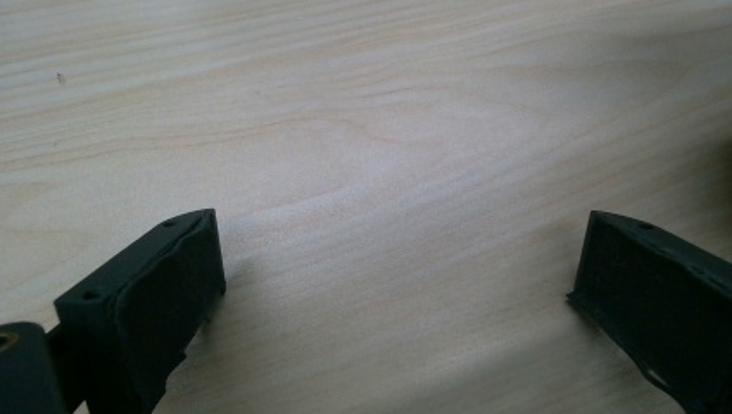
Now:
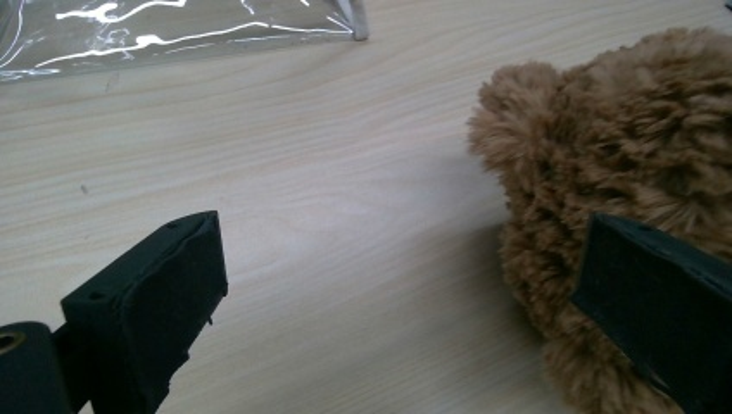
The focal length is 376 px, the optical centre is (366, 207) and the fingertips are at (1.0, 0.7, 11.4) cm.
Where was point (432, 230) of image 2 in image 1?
[610, 145]
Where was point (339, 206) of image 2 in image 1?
[445, 104]
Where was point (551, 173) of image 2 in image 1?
out of view
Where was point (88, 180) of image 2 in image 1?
[69, 66]
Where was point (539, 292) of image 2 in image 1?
out of view
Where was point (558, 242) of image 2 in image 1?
out of view
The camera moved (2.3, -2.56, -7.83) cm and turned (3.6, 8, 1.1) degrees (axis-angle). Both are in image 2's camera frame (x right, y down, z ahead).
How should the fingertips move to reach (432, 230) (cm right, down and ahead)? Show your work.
Match in image 1: (610, 145)
Lens distortion: small
Without the rotation = (610, 145) rotated by (-3.6, -8, -1.1) degrees = (539, 169)
Parallax in x = 539 - 432 = 107 px
Pixels from centre = 539 - 366 = 173 px
Depth = (focal length × move right - pixels from centre × move ahead) / parallax = (376 × 2.3 - 173 × (-7.83)) / 107 = (864.8 - (-1354.59)) / 107 = 2219.39 / 107 = 20.7 cm
Right of the camera = (x - centre x) × depth / focal length = (432 - 366) × 20.7 / 376 = 3.6 cm
Down from the camera = (y - centre y) × depth / focal length = (230 - 207) × 20.7 / 376 = 1.3 cm
Offset = (right, down, depth) - fingertips = (3.6, 1.3, 20.7) - (1.0, 0.7, 11.4) = (2.6, 0.6, 9.3) cm
If I closed now, would that point be between the fingertips? no
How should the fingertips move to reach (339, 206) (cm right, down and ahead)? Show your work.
Match in image 1: (445, 104)
Lens distortion: small
Without the rotation = (445, 104) rotated by (-3.6, -8, -1.1) degrees = (389, 130)
Parallax in y = 130 - 206 = -76 px
Pixels from centre = 130 - 207 = -77 px
Depth = (focal length × move down - pixels from centre × move ahead) / parallax = (376 × (-2.56) - (-77) × (-7.83)) / (-76) = (-962.56 - 602.91) / (-76) = -1565.47 / (-76) = 20.6 cm
Right of the camera = (x - centre x) × depth / focal length = (339 - 366) × 20.6 / 376 = -1.5 cm
Down from the camera = (y - centre y) × depth / focal length = (206 - 207) × 20.6 / 376 = -0.1 cm
Offset = (right, down, depth) - fingertips = (-1.5, -0.1, 20.6) - (1.0, 0.7, 11.4) = (-2.5, -0.8, 9.2) cm
If I closed now, would that point be between the fingertips? no
